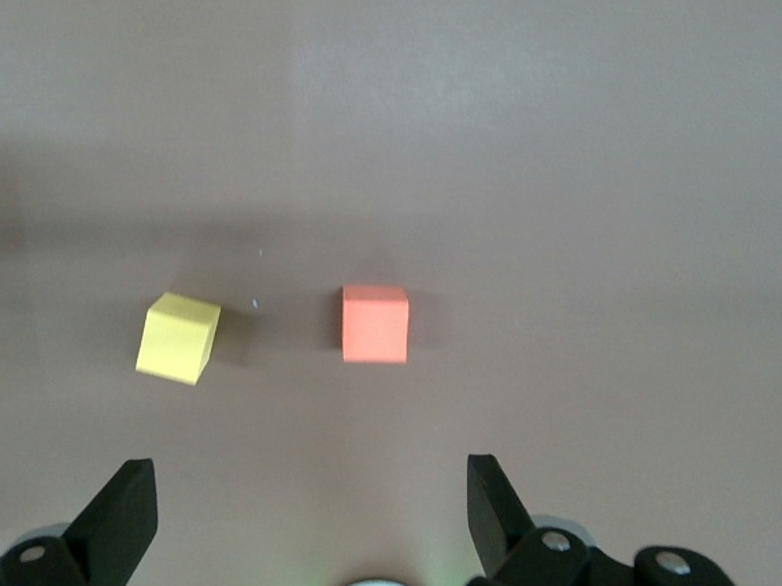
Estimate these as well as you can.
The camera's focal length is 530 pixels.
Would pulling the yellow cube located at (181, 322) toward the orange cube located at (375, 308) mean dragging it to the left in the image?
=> No.
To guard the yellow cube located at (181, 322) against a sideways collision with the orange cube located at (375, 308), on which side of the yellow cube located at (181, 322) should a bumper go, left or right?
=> Right.
